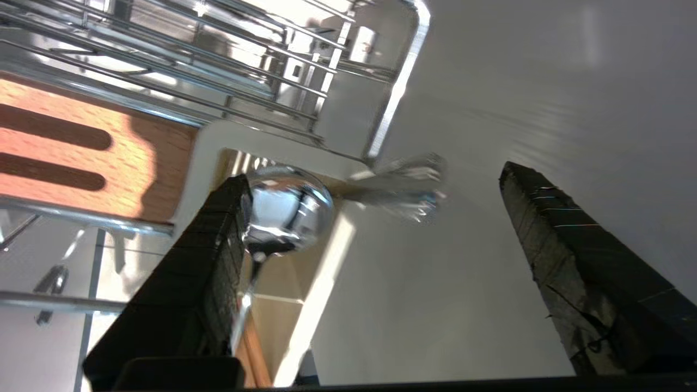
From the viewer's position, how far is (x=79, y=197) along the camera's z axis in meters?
0.139

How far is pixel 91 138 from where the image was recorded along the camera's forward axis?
0.440ft

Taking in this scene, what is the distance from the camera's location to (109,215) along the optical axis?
0.146m

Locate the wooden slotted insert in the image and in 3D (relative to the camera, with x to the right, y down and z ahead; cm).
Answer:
(70, 147), at (-10.4, -2.0, 13.3)

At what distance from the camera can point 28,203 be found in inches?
5.32

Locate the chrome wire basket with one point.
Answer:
[261,70]

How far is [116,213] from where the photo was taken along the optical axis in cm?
14.6

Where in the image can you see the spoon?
(288, 209)

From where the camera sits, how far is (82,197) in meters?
0.140

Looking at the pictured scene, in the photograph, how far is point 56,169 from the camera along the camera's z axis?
13.4cm

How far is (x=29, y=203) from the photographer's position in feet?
0.444
